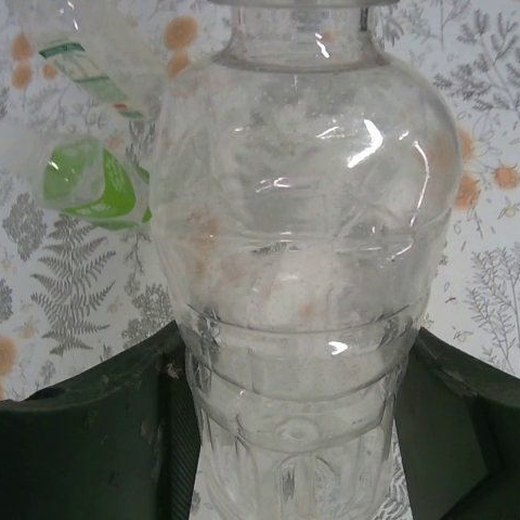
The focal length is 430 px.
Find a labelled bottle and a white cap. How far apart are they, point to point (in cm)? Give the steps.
Labelled bottle: pixel (77, 178), depth ≈ 31.2 cm
White cap: pixel (14, 146), depth ≈ 27.6 cm
Gap across the image ≈ 2.7 cm
Depth gap = 31.2 − 27.6 = 3.6 cm
Total distance = √(gap across the image² + depth gap²) = √(2.7² + 3.6²) = 4.5 cm
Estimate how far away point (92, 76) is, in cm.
36.0
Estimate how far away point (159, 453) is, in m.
0.095
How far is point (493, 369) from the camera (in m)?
0.087
